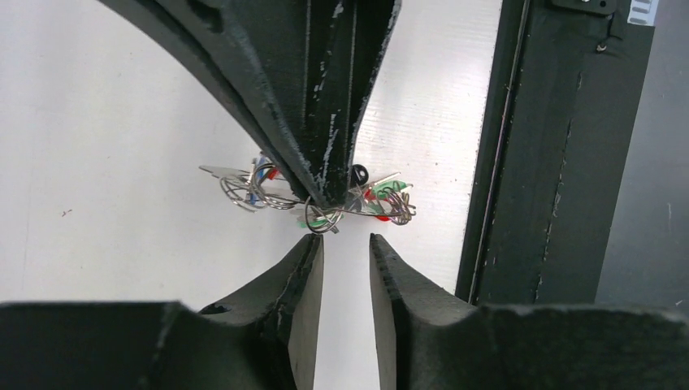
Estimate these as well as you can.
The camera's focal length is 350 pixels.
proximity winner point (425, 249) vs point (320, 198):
Point (320, 198).
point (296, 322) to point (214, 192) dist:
311 mm.
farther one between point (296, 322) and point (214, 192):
Point (214, 192).
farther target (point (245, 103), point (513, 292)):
Point (513, 292).
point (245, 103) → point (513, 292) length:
367 mm.
